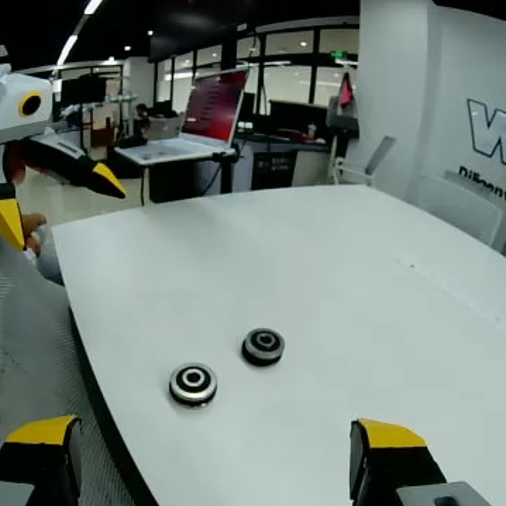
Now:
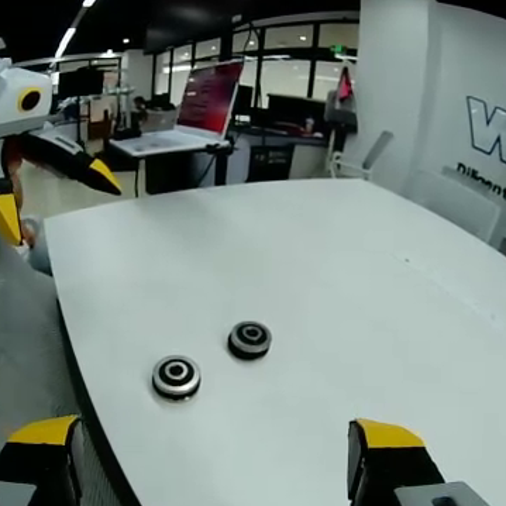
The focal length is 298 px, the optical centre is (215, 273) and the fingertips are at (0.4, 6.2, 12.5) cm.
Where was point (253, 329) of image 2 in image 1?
[266, 335]
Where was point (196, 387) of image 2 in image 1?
[213, 394]
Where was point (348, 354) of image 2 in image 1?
[356, 359]
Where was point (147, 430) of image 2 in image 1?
[165, 438]
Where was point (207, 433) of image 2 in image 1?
[222, 440]
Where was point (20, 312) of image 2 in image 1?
[28, 318]
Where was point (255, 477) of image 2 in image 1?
[271, 481]
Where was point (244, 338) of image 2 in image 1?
[258, 345]
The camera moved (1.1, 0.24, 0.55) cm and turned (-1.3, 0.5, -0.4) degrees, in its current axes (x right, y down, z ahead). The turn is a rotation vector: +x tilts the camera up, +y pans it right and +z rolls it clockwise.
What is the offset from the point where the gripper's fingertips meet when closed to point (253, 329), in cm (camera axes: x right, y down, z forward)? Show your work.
Match in image 1: (266, 335)
Lens distortion: small
Corrected for the turn = (266, 335) rotated by (1.3, -0.5, 0.4) degrees = (263, 328)
Shift in x = 263 - 253 = 10 px
Pixels from centre = 263 - 215 = 48 px
Depth = (focal length * move right - pixels from centre * move ahead) / shift = (298 * 1.1 - 48 * 0.55) / 10 = (327.8 - 26.4) / 10 = 301.4 / 10 = 30.1 cm
Right of the camera = (x - centre x) * depth / focal length = (253 - 215) * 30.1 / 298 = 3.8 cm
Down from the camera = (y - centre y) * depth / focal length = (329 - 273) * 30.1 / 298 = 5.7 cm
Offset = (right, down, depth) - fingertips = (3.8, 5.7, 30.1) - (0.4, 6.2, 12.5) = (3.4, -0.5, 17.6) cm
Between the fingers? no
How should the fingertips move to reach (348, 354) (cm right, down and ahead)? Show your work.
Match in image 1: (356, 359)
Lens distortion: too large to triangulate
Estimated depth ~ 30.6 cm
Right of the camera ~ 15.1 cm
Down from the camera ~ 9.2 cm
Offset = (right, down, depth) - fingertips = (15.1, 9.2, 30.6) - (0.4, 6.2, 12.5) = (14.7, 3.0, 18.1) cm
Between the fingers? no
